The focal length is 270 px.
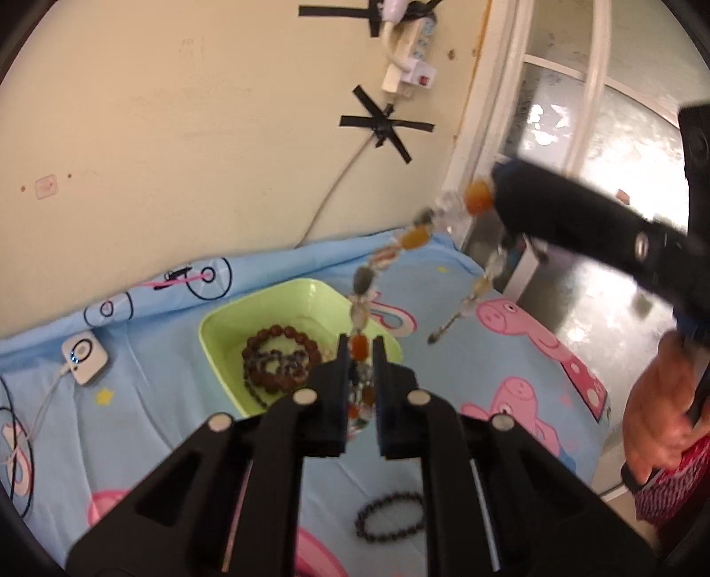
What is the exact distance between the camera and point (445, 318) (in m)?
0.422

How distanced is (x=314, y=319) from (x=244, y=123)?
0.274 metres

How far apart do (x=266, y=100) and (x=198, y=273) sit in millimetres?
245

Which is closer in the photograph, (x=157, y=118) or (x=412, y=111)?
(x=157, y=118)

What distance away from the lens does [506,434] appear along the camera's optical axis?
0.057 m

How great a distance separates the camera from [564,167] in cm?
42.7

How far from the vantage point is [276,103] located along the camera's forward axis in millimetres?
287

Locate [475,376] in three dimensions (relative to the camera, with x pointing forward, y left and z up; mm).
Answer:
(334, -159, -128)

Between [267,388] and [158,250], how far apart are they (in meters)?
0.230

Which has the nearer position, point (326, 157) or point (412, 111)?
point (326, 157)

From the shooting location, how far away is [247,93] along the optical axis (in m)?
0.255

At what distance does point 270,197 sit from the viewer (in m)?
0.368

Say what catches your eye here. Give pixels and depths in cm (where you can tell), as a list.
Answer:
- black bead bracelet [390,516]
- brown bead bracelet [279,337]
- green tray [221,328]: 28.0 cm
- loose strand [471,297]

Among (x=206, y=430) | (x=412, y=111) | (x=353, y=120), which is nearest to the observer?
(x=206, y=430)

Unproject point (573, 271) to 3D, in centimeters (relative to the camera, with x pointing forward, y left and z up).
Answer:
(46.0, -46.4, 2.2)

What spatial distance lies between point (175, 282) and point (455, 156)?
24.58 inches

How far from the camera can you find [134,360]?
0.785ft

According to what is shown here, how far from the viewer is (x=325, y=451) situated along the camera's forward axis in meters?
0.065
